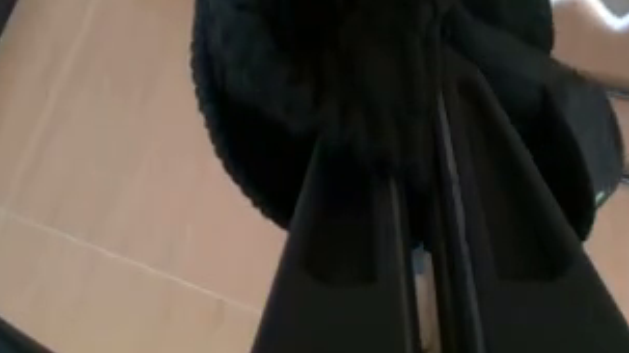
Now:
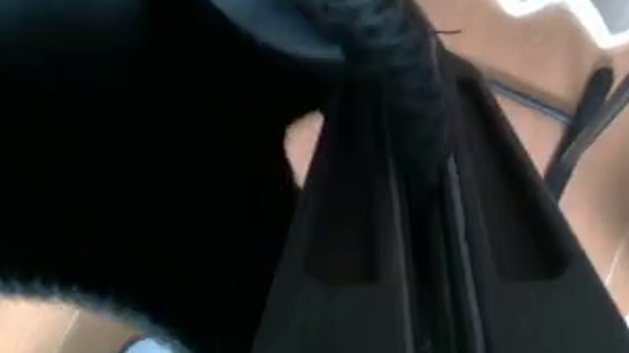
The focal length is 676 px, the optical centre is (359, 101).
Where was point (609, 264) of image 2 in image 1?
out of view
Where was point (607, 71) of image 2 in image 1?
out of view
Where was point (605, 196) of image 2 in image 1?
out of view
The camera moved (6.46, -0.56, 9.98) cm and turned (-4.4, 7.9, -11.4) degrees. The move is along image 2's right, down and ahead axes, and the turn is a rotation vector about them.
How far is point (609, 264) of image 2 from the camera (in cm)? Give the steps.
Same point in image 1: out of view, so can't triangulate
Depth ≈ 118.0 cm
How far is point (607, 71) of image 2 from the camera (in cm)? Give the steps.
Same point in image 1: out of view, so can't triangulate
Depth ≈ 126.9 cm
